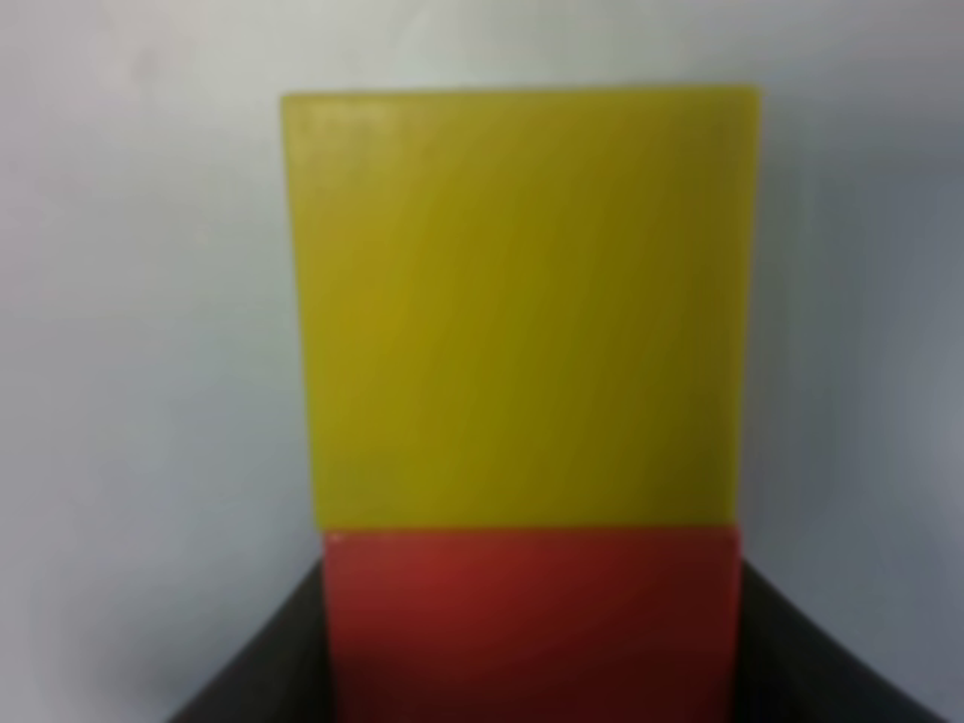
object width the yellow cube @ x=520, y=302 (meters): 0.047
